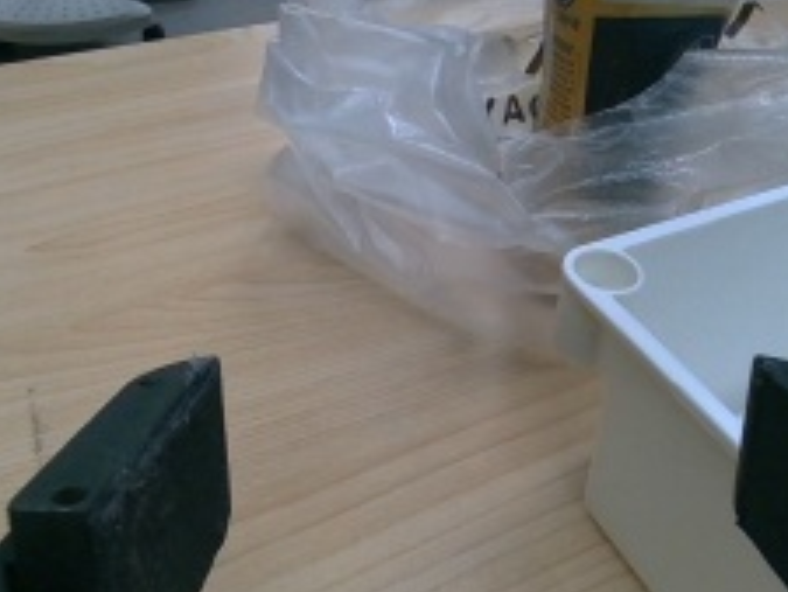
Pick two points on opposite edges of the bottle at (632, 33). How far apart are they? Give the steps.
Real size: about 5.1 cm
Endpoints: (544, 33), (719, 33)
Apparent size = 719 - 544 = 175 px
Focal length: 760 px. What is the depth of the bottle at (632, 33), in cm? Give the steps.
Distance = focal length * real size / apparent size = 760 * 5.1 / 175 = 22.1 cm
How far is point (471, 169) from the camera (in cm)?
20.2
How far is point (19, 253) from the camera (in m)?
0.30
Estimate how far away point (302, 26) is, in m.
0.25
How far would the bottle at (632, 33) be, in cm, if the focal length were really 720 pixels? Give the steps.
Distance = focal length * real size / apparent size = 720 * 5.1 / 175 = 21.0 cm
